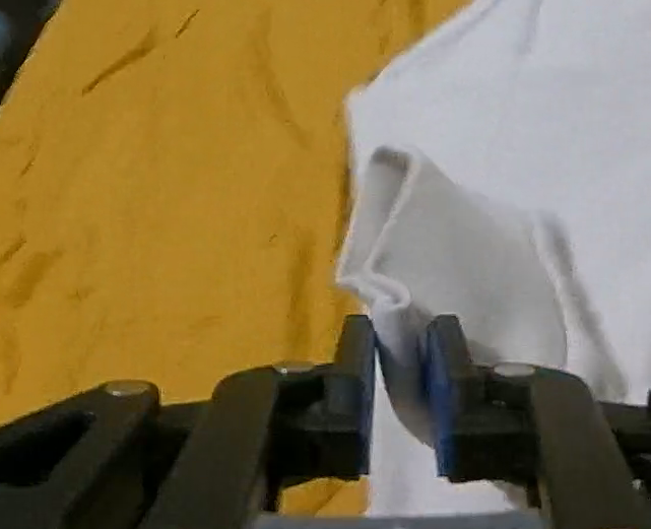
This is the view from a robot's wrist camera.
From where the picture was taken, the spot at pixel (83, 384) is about 36.1 cm away.
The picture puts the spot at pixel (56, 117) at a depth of 56.5 cm.
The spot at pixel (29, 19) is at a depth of 198.7 cm.
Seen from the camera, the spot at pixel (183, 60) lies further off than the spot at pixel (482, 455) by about 36.5 cm.
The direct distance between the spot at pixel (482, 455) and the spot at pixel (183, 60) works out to 41.0 cm.
